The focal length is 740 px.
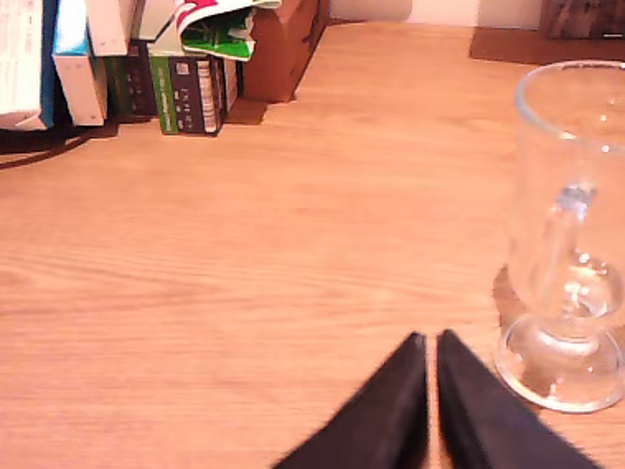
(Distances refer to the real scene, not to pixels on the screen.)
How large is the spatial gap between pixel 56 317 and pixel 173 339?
0.163ft

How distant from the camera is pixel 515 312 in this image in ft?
1.013

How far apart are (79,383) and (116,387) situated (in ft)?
0.043

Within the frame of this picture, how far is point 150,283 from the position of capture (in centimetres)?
33.3

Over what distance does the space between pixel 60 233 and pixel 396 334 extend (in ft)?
0.547

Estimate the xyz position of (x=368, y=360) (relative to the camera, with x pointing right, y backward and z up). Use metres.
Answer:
(0.022, -0.291, -0.049)

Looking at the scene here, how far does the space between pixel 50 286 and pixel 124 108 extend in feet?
0.498

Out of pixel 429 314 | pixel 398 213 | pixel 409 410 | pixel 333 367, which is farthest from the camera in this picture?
pixel 398 213

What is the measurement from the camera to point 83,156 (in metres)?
0.423

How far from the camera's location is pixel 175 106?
0.429 meters

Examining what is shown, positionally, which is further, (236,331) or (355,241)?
(355,241)

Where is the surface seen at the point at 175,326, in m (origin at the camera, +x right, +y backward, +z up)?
(-0.054, -0.311, -0.036)

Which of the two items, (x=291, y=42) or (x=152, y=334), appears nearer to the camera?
(x=152, y=334)

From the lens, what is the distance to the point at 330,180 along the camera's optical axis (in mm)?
398

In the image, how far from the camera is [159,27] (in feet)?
1.409

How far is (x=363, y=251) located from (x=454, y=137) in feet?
0.408

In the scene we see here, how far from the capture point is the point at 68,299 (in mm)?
327

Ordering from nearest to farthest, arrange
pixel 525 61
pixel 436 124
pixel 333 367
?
pixel 333 367 → pixel 436 124 → pixel 525 61

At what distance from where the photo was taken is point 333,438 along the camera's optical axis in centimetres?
9.5

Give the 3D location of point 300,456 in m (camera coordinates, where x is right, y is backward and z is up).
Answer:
(-0.001, -0.092, -0.027)

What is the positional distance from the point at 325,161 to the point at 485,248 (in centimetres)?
11.2

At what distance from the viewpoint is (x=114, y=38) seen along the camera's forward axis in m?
0.403

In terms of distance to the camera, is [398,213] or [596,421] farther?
[398,213]
